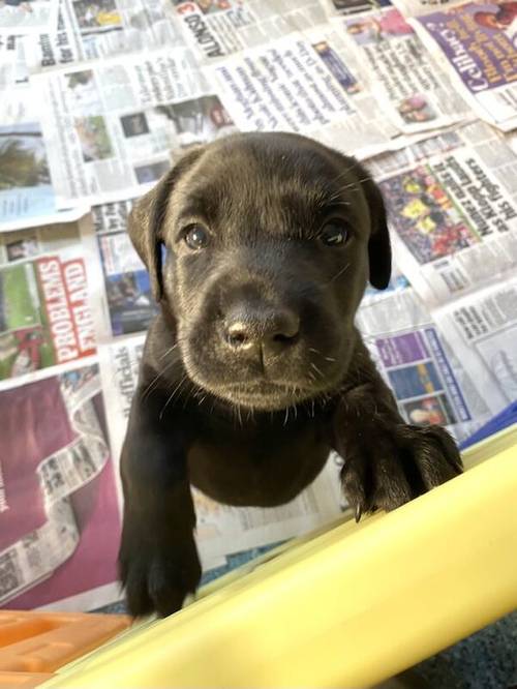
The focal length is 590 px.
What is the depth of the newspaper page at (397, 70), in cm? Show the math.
Edge pixels: (362, 12), (441, 127)
Actual size: about 12.3 cm
Size in pixels = sqrt((441 - 362)^2 + (127 - 12)^2) = 140 px
Distance from the camera = focal length * actual size / size in pixels = 590 * 12.3 / 140 = 51.8 cm
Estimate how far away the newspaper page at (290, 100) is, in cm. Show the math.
Edge pixels: (294, 34), (365, 158)
Actual size: about 12.4 cm
Size in pixels = sqrt((365 - 294)^2 + (158 - 34)^2) = 143 px
Distance from the camera = focal length * actual size / size in pixels = 590 * 12.4 / 143 = 51.2 cm
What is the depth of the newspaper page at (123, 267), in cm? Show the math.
Edge pixels: (113, 202), (135, 333)
Actual size: about 9.8 cm
Size in pixels = sqrt((135 - 113)^2 + (333 - 202)^2) = 133 px
Distance from the camera = focal length * actual size / size in pixels = 590 * 9.8 / 133 = 43.5 cm
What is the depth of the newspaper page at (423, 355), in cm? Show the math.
Edge pixels: (373, 293), (462, 440)
Actual size: about 12.0 cm
Size in pixels = sqrt((462 - 373)^2 + (440 - 293)^2) = 172 px
Distance from the camera = focal length * actual size / size in pixels = 590 * 12.0 / 172 = 41.2 cm
